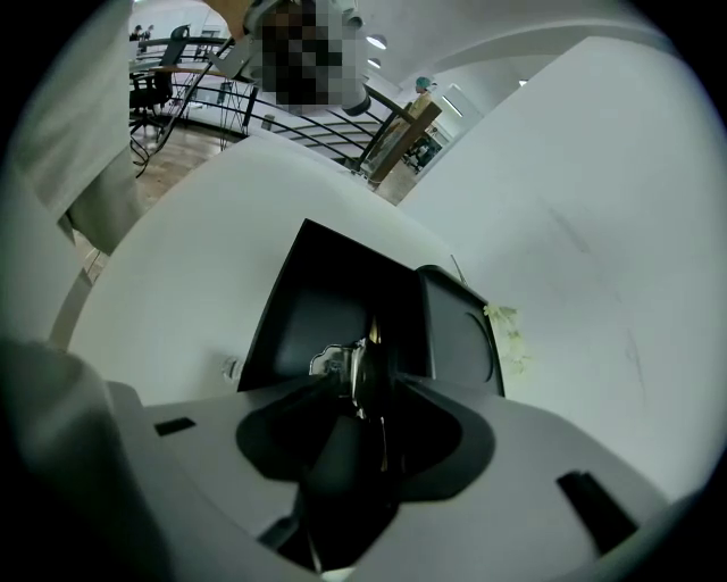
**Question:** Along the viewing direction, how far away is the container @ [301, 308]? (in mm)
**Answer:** approximately 161 millimeters

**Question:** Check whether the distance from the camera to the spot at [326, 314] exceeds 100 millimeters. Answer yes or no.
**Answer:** yes

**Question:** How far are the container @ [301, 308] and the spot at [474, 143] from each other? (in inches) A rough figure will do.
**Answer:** approximately 38 inches

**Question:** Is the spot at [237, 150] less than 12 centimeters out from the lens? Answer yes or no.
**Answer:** no

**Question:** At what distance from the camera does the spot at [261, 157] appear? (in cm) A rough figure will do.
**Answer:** approximately 23 centimeters

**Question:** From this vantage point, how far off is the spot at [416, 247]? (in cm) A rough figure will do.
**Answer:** approximately 36 centimeters

